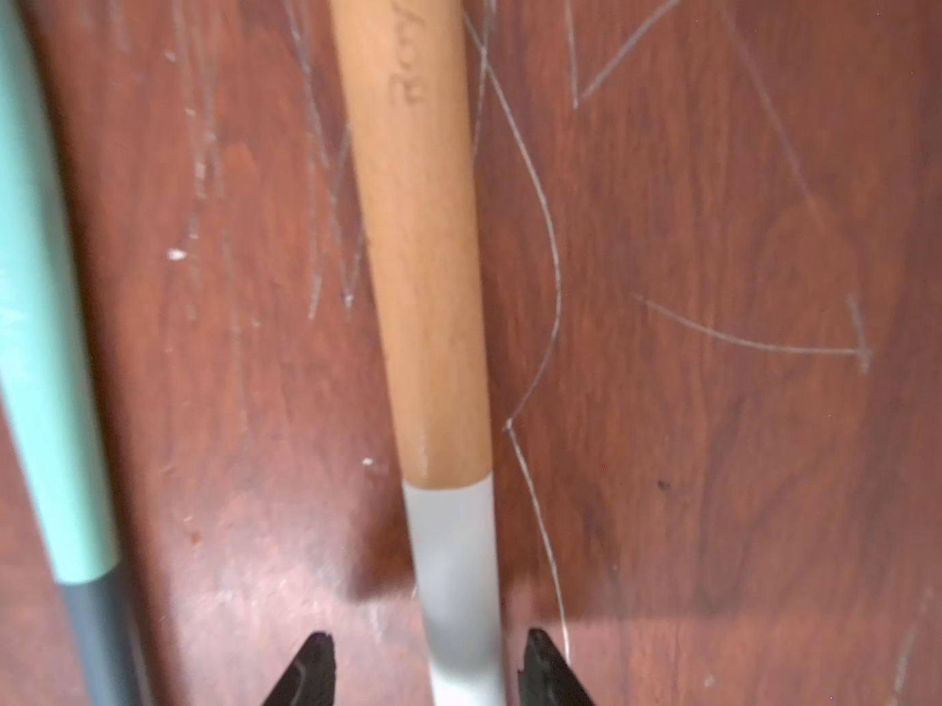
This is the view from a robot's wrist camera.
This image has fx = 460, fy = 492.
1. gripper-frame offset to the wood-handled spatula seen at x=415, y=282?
0.3 cm to the left, then 7.1 cm up, then 1.2 cm forward
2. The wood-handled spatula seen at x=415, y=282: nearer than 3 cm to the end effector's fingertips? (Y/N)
N
